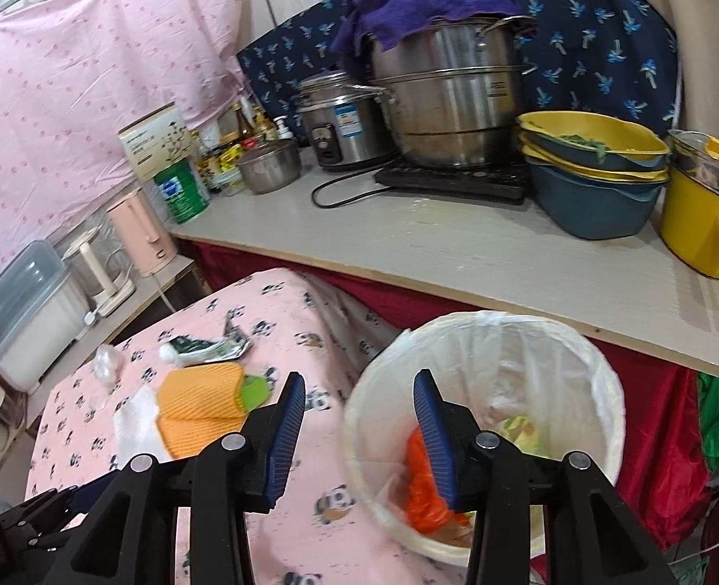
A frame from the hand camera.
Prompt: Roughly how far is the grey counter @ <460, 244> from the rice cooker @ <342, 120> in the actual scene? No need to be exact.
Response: 0.45m

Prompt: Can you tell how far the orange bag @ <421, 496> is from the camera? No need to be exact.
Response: 0.26m

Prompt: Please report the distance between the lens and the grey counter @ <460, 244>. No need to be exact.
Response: 0.41m

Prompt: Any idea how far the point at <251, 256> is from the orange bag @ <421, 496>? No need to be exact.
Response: 0.69m

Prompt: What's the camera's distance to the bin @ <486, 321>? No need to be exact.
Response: 0.32m

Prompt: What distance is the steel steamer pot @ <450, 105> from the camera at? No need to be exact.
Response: 0.42m

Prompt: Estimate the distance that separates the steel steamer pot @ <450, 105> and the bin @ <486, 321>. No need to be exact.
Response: 0.33m

